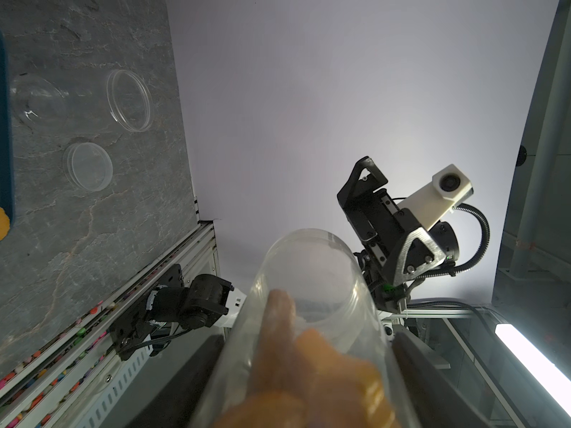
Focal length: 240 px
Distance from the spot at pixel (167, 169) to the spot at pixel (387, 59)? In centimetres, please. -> 58.3 cm
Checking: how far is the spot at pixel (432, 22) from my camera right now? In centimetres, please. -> Approximately 55.0 cm.
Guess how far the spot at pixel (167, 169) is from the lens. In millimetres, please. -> Somewhere near 545 mm.
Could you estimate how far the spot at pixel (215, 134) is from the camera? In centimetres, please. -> The depth is 67.6 cm.
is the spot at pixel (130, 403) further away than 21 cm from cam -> yes
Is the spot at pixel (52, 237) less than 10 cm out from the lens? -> no
